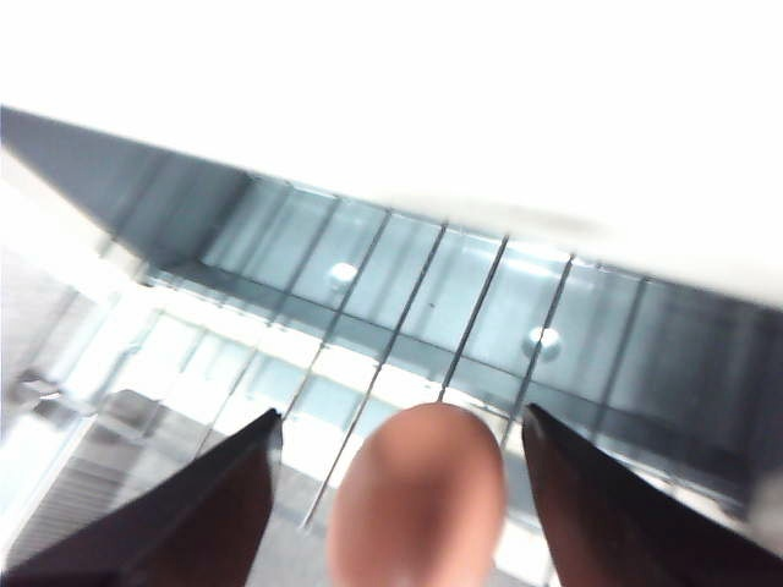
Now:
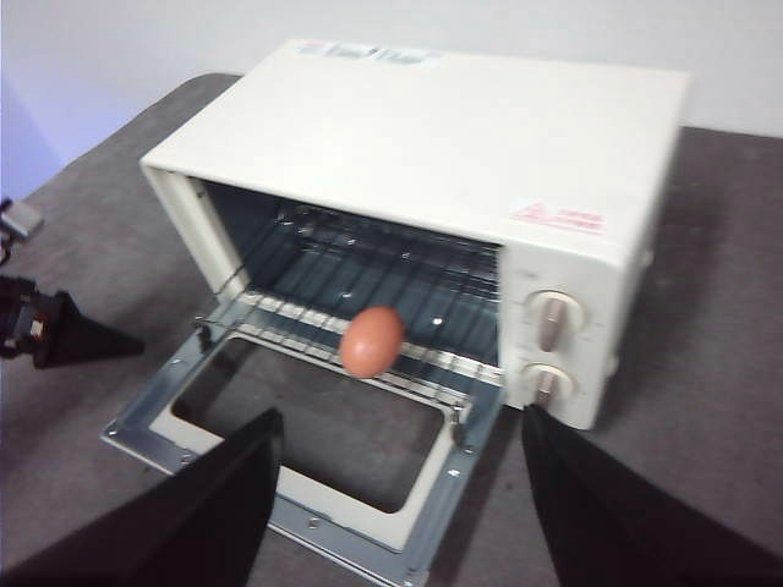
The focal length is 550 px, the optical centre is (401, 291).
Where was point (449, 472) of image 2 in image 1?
out of view
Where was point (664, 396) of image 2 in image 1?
out of view
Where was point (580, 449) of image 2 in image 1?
on the gripper
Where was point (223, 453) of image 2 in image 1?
on the gripper
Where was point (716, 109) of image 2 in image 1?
out of view
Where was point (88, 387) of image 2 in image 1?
out of view
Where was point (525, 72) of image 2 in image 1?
out of view
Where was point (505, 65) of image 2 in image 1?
out of view
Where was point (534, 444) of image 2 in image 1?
on the gripper
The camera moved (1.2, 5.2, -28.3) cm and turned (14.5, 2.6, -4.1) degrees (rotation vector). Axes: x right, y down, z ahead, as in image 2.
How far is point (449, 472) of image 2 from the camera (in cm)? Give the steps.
In image 1: out of view, so can't triangulate
Depth by eye ≈ 41.8 cm
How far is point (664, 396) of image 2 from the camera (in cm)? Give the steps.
In image 1: out of view, so can't triangulate
Depth by eye ≈ 44.9 cm
